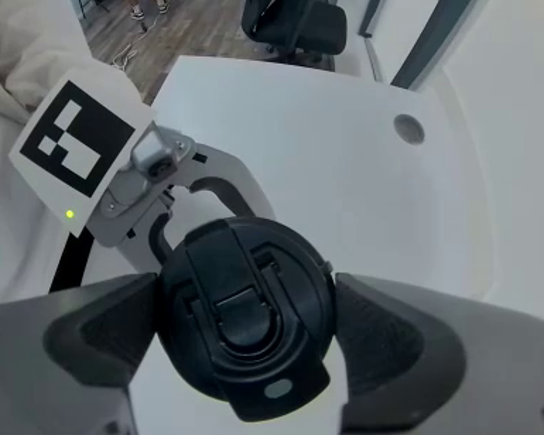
(1) Depth estimate for the white table at (353, 185), please. (Unit: inches)
Solution: 12.5 inches.
(2) Depth estimate for the spot at (380, 197), please. (Unit: inches)
Solution: 12.6 inches.
(3) Depth estimate for the spot at (294, 246), please. (Unit: inches)
Solution: 3.7 inches.
